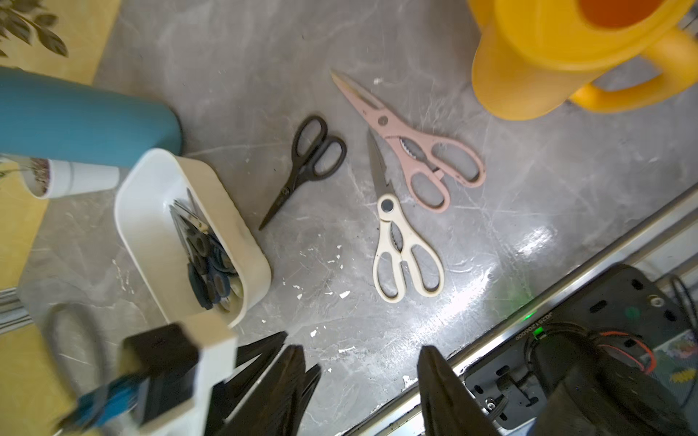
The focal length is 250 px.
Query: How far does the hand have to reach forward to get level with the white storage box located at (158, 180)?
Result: Approximately 29.5 cm.
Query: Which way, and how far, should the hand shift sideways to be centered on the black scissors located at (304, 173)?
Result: 6.8 cm to the left.
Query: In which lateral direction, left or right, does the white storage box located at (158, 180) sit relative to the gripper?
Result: Left.
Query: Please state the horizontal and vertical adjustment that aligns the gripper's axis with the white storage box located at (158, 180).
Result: 30.3 cm to the left, 3.1 cm down.
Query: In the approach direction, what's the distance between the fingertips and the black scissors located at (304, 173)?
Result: Approximately 24.9 cm.
